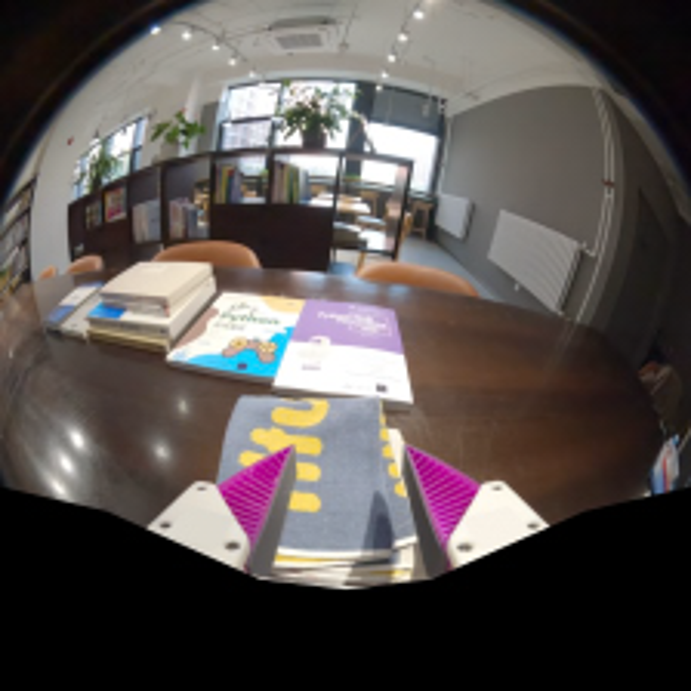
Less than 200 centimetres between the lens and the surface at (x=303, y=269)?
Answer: yes
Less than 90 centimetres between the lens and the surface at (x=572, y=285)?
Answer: no
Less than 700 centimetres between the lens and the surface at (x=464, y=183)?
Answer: yes
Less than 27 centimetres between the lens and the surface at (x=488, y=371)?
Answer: no
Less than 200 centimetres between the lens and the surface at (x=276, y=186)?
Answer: yes
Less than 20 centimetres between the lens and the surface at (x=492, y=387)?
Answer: no
